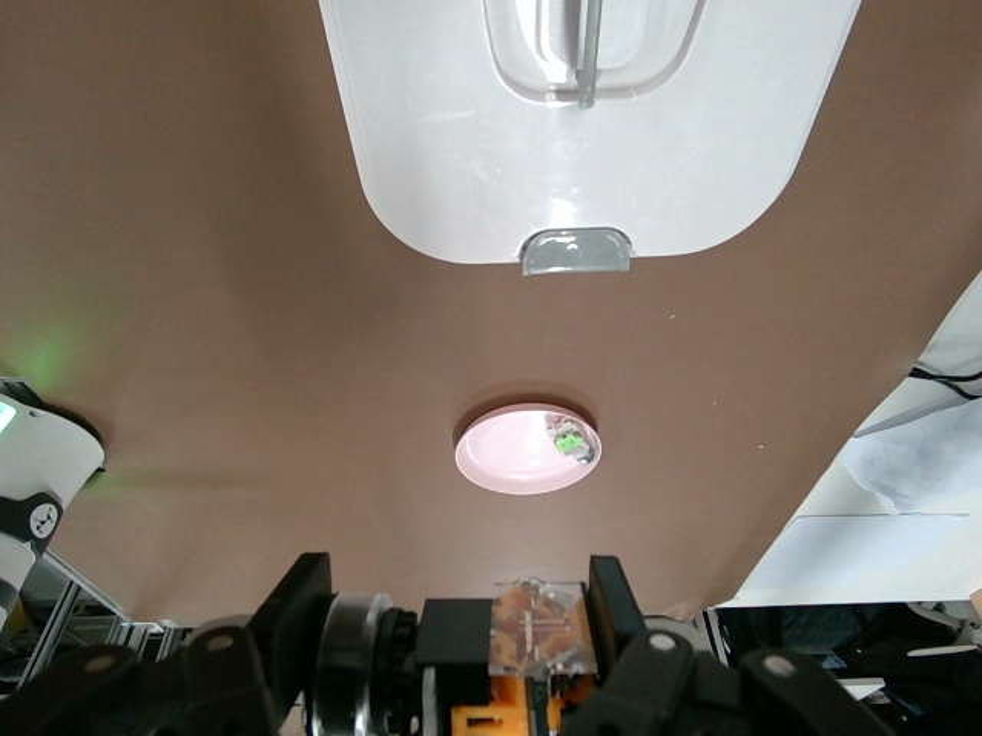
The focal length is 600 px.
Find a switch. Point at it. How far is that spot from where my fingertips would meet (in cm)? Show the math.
Where the fingertips would meet: pixel (458, 599), depth: about 16.4 cm
Switch: pixel (536, 634), depth: about 12.9 cm
Forward = object depth - fingertip depth = 12.9 - 16.4 = -3.5 cm
Right of the fingertips: about 1.9 cm
Down from the fingertips: about -0.6 cm
Distance = sqrt(forward^2 + right^2 + down^2) = sqrt((-3.5)^2 + 1.9^2 + (-0.6)^2) = 4.0 cm
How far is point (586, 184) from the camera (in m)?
0.318
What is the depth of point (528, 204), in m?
0.326
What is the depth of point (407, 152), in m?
0.303
